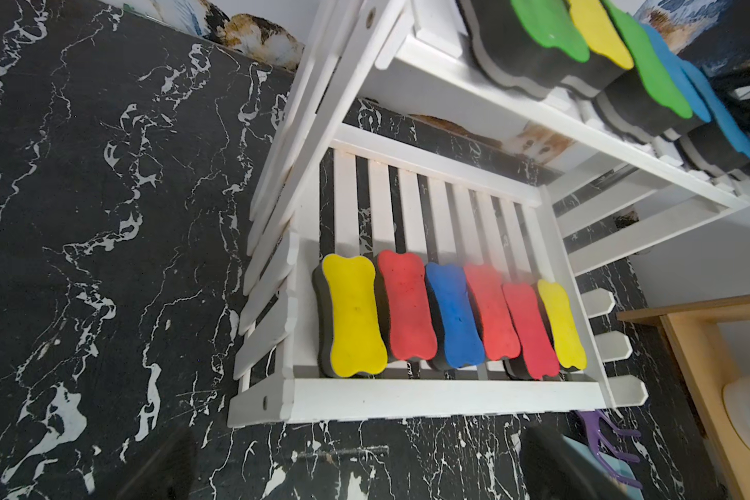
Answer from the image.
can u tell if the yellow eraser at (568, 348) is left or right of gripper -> right
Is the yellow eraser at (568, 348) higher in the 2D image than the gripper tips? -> yes
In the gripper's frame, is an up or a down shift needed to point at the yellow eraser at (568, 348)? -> down
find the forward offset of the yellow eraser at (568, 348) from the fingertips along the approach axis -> roughly 0.157 m
